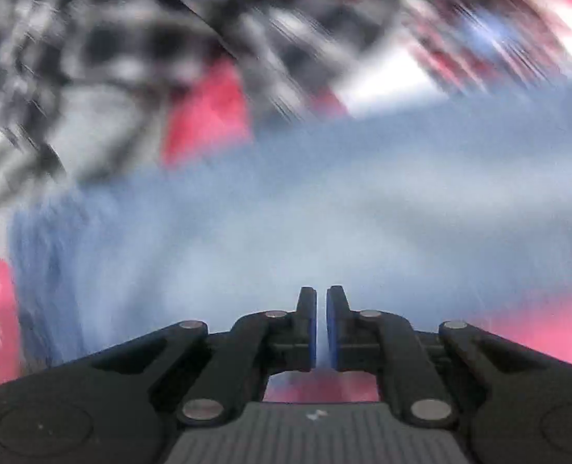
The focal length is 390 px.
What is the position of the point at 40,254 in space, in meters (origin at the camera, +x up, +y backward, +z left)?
(-0.025, -0.346, 0.256)

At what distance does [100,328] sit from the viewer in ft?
1.044

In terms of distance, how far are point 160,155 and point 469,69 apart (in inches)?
11.53

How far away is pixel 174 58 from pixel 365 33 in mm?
171

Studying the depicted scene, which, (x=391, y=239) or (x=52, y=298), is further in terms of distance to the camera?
(x=52, y=298)

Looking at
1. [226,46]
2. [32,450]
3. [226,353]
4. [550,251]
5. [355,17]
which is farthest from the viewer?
[226,46]

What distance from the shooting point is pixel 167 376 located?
0.238 feet

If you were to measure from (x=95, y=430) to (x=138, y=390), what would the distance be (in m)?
0.013

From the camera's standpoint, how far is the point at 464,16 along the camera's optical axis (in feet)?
0.843

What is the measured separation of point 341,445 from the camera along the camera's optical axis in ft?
0.174

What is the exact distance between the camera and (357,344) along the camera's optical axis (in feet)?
0.300

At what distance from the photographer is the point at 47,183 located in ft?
1.067

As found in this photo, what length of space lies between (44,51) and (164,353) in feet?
1.144

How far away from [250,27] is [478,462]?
0.391m

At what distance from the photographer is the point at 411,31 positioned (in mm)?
280

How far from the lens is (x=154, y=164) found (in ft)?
1.167

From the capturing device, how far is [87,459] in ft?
0.154

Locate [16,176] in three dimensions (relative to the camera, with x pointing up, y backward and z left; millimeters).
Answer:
(56, -344, 294)

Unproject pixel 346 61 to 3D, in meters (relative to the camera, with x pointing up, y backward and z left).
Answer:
(0.157, -0.330, -0.054)

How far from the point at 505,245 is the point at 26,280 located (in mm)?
443

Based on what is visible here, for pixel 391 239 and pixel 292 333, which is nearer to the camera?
pixel 292 333

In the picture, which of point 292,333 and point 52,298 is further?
point 52,298

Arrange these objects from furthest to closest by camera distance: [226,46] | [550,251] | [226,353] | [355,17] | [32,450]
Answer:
1. [226,46]
2. [355,17]
3. [550,251]
4. [226,353]
5. [32,450]
